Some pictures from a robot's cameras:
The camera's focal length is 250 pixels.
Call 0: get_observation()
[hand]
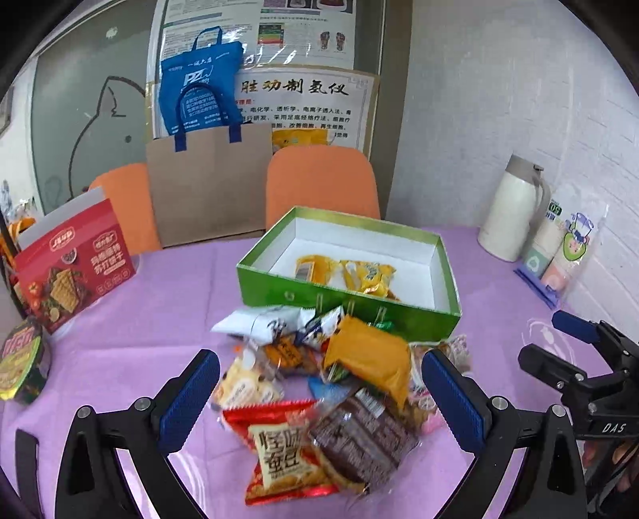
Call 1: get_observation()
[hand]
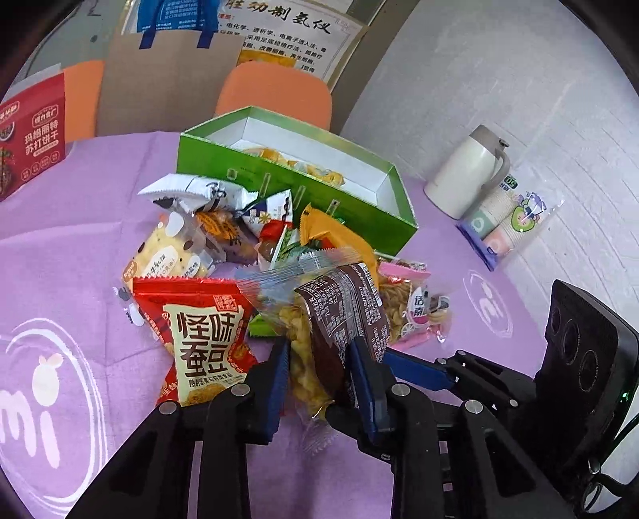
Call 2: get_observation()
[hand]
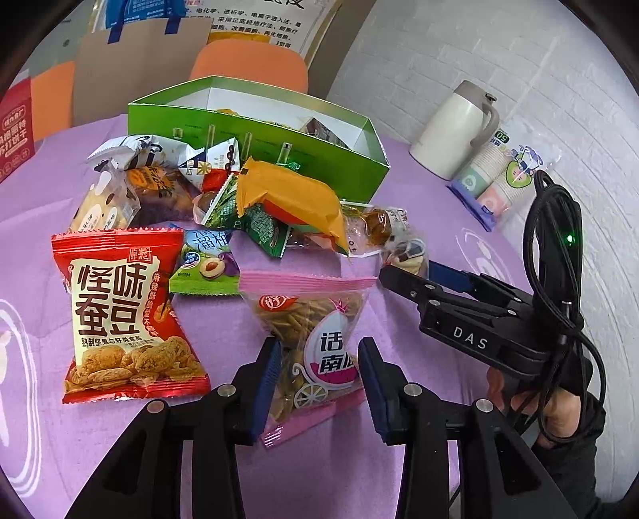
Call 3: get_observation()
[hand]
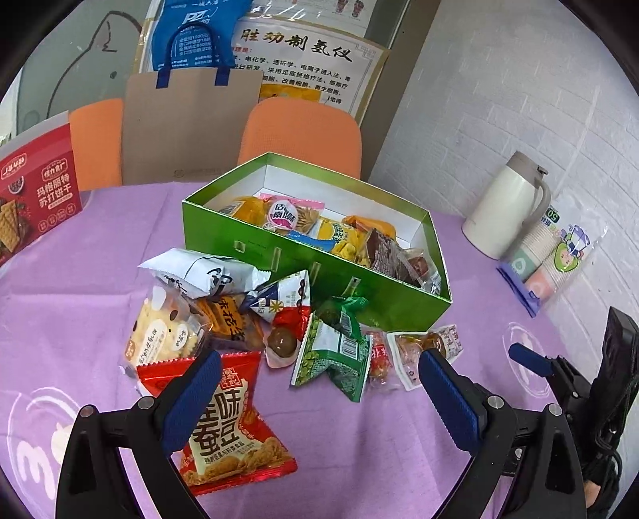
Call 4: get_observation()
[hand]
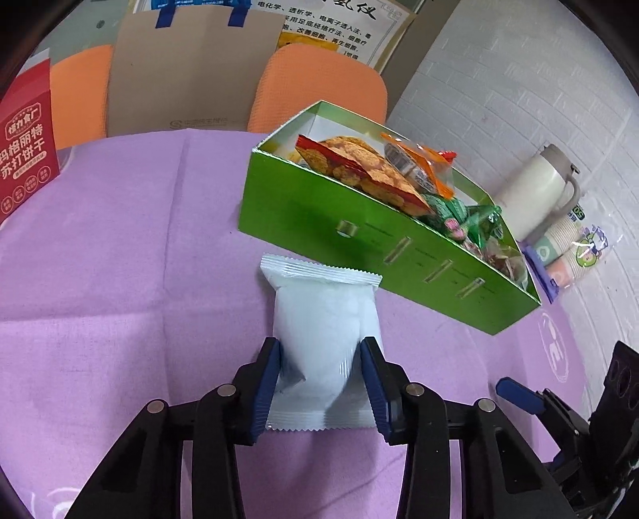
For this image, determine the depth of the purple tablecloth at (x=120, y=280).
approx. 118 millimeters

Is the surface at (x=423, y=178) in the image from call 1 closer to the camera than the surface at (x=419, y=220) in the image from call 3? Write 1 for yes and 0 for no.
0

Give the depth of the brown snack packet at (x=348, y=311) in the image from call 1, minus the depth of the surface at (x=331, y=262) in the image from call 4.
-56 millimeters

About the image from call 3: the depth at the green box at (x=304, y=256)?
approx. 209 millimeters

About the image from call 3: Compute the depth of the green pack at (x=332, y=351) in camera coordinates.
approx. 177 millimeters

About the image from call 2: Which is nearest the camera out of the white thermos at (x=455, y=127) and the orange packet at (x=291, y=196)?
the orange packet

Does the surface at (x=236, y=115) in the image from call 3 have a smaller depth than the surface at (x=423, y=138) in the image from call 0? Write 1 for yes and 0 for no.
1

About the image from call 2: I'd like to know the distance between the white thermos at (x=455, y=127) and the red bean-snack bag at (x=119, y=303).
approx. 613 millimeters

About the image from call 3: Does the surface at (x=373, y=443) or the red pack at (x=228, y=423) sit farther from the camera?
the surface at (x=373, y=443)

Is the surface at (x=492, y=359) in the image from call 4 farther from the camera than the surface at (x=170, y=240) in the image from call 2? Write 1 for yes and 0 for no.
1

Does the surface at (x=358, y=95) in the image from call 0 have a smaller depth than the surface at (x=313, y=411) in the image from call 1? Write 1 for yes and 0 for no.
0

